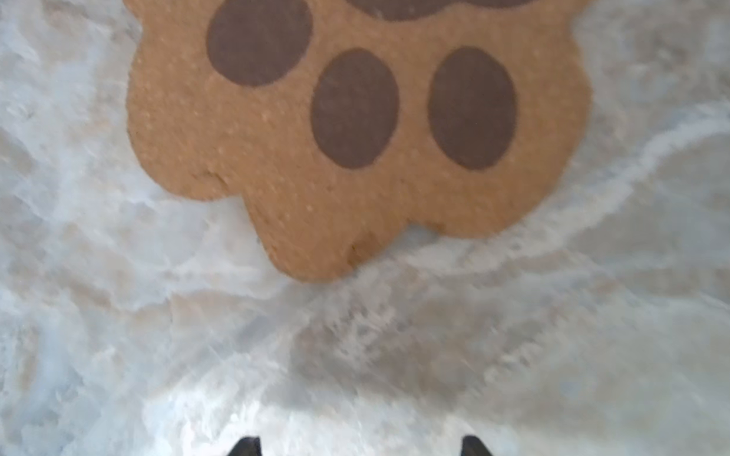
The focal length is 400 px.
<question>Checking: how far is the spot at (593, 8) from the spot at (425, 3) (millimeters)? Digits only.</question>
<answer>39</answer>
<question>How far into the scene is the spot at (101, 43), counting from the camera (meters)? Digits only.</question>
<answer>0.10</answer>
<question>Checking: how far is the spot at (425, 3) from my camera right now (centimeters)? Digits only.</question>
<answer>9</answer>
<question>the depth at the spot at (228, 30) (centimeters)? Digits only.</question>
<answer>9</answer>
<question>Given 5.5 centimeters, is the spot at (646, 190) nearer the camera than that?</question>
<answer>Nope.</answer>
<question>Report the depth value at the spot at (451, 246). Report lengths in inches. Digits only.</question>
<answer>4</answer>
